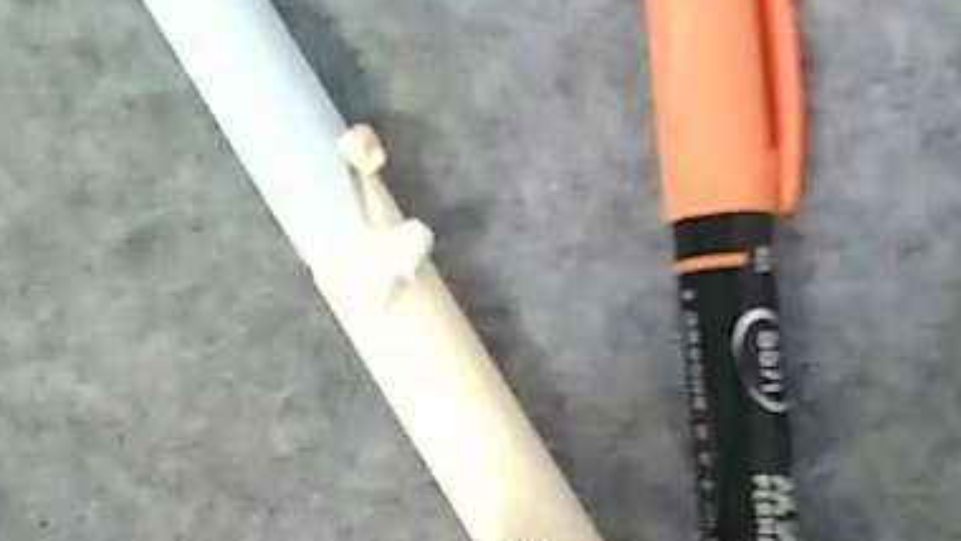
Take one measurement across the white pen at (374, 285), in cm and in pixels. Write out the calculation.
Actual size: about 1.3 cm
Edges: (333, 311), (430, 252)
Size in pixels = sqrt((430 - 333)^2 + (311 - 252)^2) = 114 px
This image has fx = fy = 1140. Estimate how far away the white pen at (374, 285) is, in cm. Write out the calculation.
Distance = focal length * actual size / size in pixels = 1140 * 1.3 / 114 = 13.0 cm
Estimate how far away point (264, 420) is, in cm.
13.5
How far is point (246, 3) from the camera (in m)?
0.128
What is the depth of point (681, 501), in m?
0.131
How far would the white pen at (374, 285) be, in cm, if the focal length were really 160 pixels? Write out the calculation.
Distance = focal length * actual size / size in pixels = 160 * 1.3 / 114 = 1.8 cm
